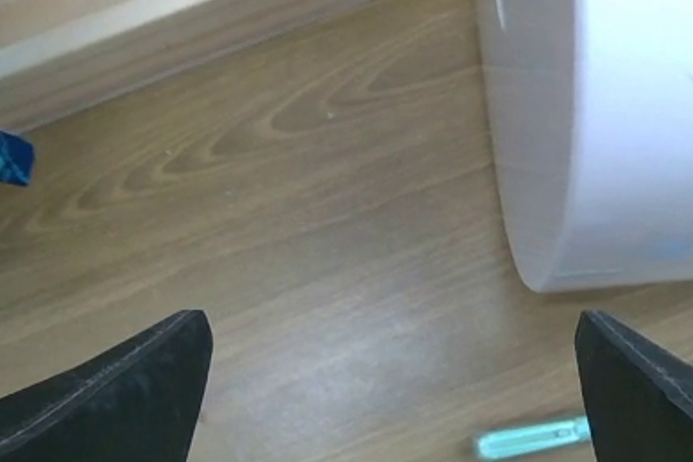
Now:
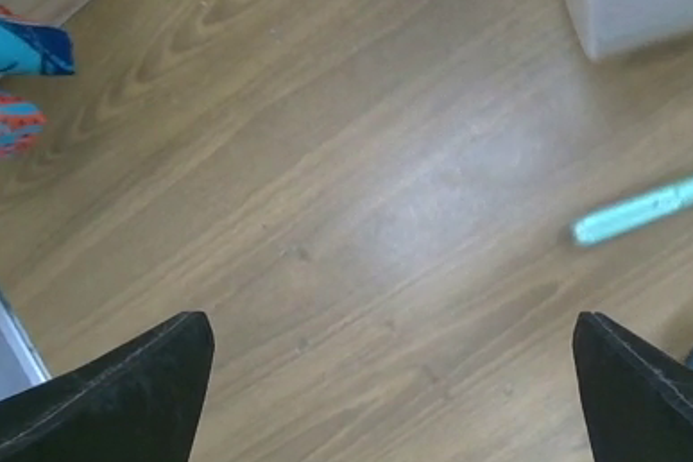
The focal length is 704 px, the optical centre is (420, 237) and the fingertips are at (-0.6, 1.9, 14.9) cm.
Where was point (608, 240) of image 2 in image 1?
[506, 459]
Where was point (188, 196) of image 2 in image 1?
[94, 329]
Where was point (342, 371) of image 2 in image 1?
out of view
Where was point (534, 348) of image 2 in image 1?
out of view
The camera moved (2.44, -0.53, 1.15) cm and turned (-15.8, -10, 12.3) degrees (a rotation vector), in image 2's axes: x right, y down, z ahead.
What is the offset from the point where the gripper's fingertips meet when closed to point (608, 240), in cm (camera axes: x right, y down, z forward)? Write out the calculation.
In image 1: (506, 459)
Lens distortion: small
Without the rotation = (506, 459) rotated by (15.8, 10, -12.3) degrees = (653, 227)
Shift in x = 653 - 608 = 45 px
Pixels from centre = 653 - 420 = 233 px
Depth = (focal length * move right - pixels from centre * move ahead) / shift = (704 * 2.44 - 233 * 1.15) / 45 = (1717.76 - 267.95) / 45 = 1449.81 / 45 = 32.2 cm
Right of the camera = (x - centre x) * depth / focal length = (608 - 420) * 32.2 / 704 = 8.6 cm
Down from the camera = (y - centre y) * depth / focal length = (240 - 237) * 32.2 / 704 = 0.1 cm
From the fingertips = (right, down, depth) - fingertips = (8.6, 0.1, 32.2) - (-0.6, 1.9, 14.9) = (9.2, -1.8, 17.3) cm
Between the fingers? no
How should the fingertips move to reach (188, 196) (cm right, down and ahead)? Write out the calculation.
In image 1: (94, 329)
Lens distortion: small
Without the rotation = (94, 329) rotated by (15.8, 10, -12.3) degrees = (240, 185)
Shift in x = 240 - 188 = 52 px
Pixels from centre = 240 - 420 = -180 px
Depth = (focal length * move right - pixels from centre * move ahead) / shift = (704 * 2.44 - (-180) * 1.15) / 52 = (1717.76 - (-207)) / 52 = 1924.76 / 52 = 37.0 cm
Right of the camera = (x - centre x) * depth / focal length = (188 - 420) * 37.0 / 704 = -12.2 cm
Down from the camera = (y - centre y) * depth / focal length = (196 - 237) * 37.0 / 704 = -2.2 cm
From the fingertips = (right, down, depth) - fingertips = (-12.2, -2.2, 37.0) - (-0.6, 1.9, 14.9) = (-11.6, -4.1, 22.1) cm
Between the fingers? no
